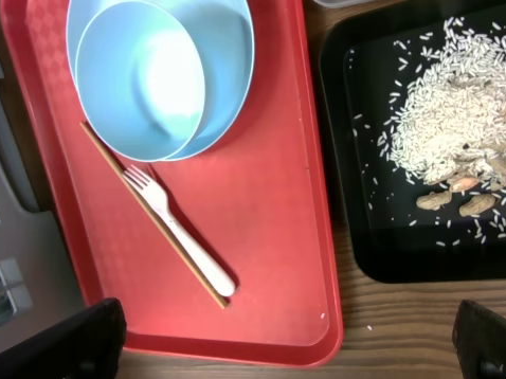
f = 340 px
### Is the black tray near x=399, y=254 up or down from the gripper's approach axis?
In the tool frame, the vertical direction toward the black tray near x=399, y=254 is down.

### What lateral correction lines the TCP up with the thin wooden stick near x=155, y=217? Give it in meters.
The left/right displacement of the thin wooden stick near x=155, y=217 relative to the tool tip is 0.136 meters to the left.

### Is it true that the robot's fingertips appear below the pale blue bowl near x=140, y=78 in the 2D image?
Yes.

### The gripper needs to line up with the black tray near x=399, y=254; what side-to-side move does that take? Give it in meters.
The TCP must translate sideways to align with the black tray near x=399, y=254, by 0.090 meters to the right.

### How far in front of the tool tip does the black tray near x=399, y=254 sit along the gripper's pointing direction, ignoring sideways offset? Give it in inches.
Ignoring sideways offset, the black tray near x=399, y=254 is ahead of the fingertips along the tool axis by 6.5 inches.

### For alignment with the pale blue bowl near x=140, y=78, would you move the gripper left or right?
Aligning the TCP with the pale blue bowl near x=140, y=78 requires a shift to the left.

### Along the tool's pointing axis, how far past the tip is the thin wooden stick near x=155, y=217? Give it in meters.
Projected onto the approach axis, the distance from the fingertips to the thin wooden stick near x=155, y=217 comes to 0.228 meters.

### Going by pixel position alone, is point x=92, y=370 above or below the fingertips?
In the 2D image, point x=92, y=370 is below the fingertips.

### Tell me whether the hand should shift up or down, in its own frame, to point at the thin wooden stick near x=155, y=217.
To aim directly at the thin wooden stick near x=155, y=217, the end effector must shift, in its own frame, down.

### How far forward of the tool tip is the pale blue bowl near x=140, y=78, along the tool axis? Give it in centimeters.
The axial distance from the jaws to the pale blue bowl near x=140, y=78 is 25.6 centimeters.

